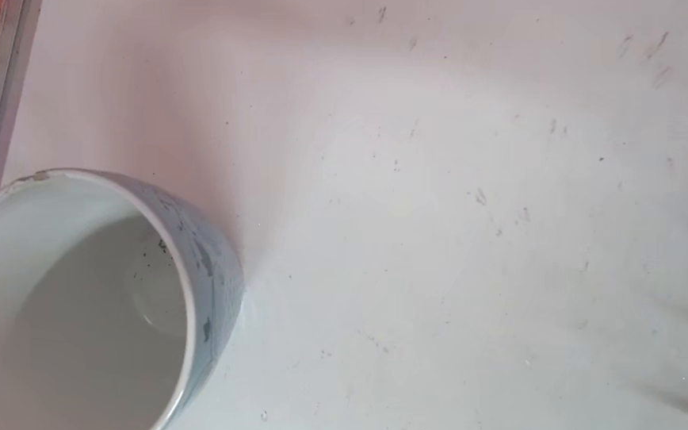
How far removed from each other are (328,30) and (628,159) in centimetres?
13.0

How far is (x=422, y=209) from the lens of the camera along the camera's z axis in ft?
0.78

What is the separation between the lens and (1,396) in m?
0.15

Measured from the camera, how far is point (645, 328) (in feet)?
0.77

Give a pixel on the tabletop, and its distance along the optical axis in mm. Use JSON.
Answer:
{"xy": [463, 66], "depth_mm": 238}

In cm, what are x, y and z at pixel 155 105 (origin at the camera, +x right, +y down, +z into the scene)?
(-9.2, -5.0, 24.5)

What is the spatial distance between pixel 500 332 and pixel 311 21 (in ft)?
0.49

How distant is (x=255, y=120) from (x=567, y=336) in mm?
154

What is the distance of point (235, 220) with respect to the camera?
0.795 ft

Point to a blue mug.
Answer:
(66,312)

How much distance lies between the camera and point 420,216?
0.782ft

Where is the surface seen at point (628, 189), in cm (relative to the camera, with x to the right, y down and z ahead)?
(10.8, -1.0, 23.4)

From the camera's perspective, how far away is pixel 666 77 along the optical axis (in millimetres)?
234

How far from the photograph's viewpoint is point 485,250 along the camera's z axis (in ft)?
0.78

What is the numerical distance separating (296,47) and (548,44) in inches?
4.07

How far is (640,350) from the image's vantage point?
23.4 centimetres
